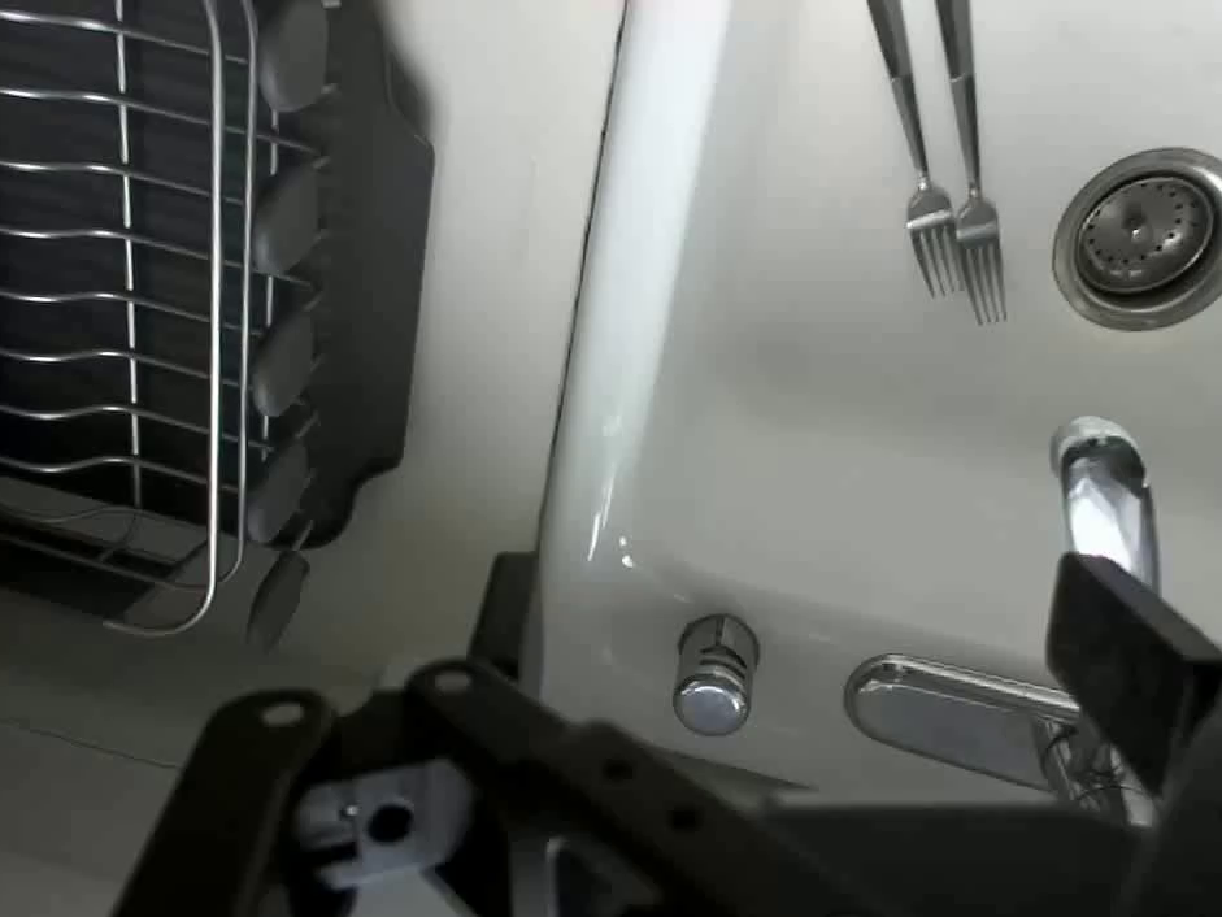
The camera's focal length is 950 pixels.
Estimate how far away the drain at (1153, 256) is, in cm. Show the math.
Physical size: about 11.1 cm
Edges: (1153, 151), (1153, 327)
Size in the image = 327 - 151 = 176 px
Depth = focal length * physical size / size in the image = 950 * 11.1 / 176 = 59.9 cm
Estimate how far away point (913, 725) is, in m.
0.529
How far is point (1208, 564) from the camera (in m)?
0.671
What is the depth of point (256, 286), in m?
0.438
